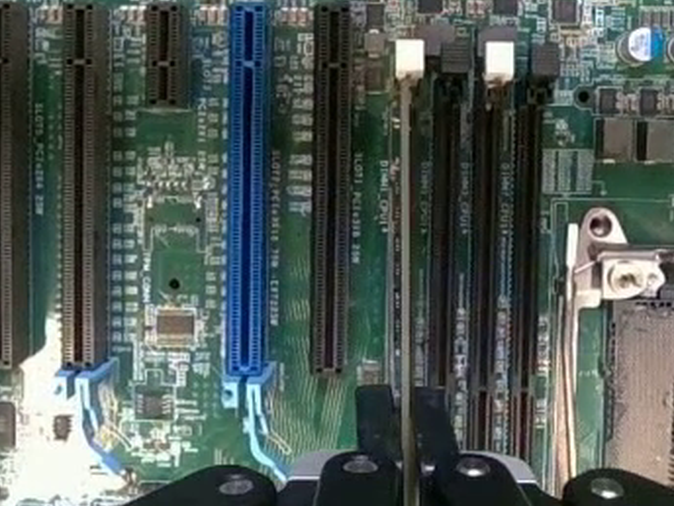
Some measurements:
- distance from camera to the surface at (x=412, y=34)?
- ~18.9 cm
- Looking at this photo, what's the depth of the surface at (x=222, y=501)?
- ~10.1 cm
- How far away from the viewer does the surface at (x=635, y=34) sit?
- ~17.9 cm
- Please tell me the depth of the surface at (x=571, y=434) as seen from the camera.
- ~19.3 cm
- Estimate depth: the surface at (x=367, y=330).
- ~19.9 cm
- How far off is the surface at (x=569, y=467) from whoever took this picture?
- ~19.7 cm
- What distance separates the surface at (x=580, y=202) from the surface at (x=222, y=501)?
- ~12.7 cm
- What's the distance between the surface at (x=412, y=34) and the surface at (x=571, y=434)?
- ~10.6 cm
